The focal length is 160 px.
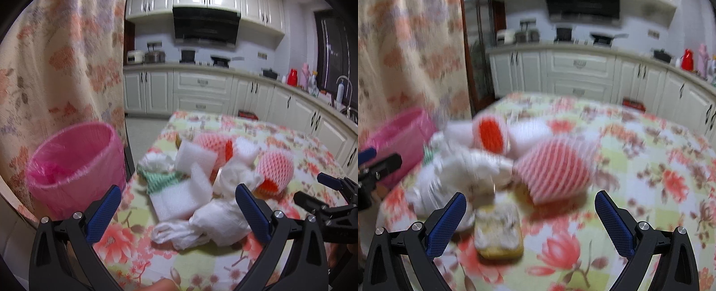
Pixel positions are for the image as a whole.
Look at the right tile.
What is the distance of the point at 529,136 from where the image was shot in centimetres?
25.3

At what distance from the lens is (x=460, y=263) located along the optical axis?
0.442ft

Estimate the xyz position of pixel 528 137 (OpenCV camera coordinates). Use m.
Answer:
(-0.014, -0.013, 0.252)

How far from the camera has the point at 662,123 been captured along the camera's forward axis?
376mm

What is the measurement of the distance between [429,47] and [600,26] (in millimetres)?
1967

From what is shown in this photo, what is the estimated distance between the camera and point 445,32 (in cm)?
44.7

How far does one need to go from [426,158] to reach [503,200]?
181mm

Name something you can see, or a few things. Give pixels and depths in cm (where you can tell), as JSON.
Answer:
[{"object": "yellow sponge", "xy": [500, 233], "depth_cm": 14.7}, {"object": "pink net", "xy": [555, 173]}, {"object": "tablecloth", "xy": [668, 186]}]

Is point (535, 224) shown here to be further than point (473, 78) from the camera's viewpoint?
No

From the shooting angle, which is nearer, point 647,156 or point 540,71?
point 647,156

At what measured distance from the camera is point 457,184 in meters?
0.169

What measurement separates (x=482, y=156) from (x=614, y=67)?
160.3 centimetres

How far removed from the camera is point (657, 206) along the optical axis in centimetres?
17.7

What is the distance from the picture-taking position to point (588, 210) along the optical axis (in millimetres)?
193

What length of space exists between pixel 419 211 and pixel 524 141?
210mm

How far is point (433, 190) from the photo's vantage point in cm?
15.5

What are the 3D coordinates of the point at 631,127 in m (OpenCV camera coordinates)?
(0.252, -0.049, 0.357)

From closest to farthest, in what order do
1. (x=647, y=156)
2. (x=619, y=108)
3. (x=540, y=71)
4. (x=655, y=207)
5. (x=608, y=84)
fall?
1. (x=655, y=207)
2. (x=647, y=156)
3. (x=619, y=108)
4. (x=608, y=84)
5. (x=540, y=71)
